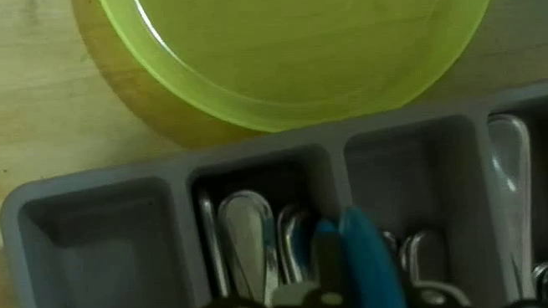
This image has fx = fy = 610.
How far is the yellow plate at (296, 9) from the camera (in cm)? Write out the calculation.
True size ≈ 16.4 cm
Opposite edges: (109, 17), (481, 17)
Size in pixels = 481 − 109 = 372 px
Distance = focal length × true size ÷ size in pixels = 610 × 16.4 ÷ 372 = 26.9 cm
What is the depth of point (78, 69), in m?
0.28
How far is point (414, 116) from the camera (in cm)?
24.9
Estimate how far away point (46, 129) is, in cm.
27.8
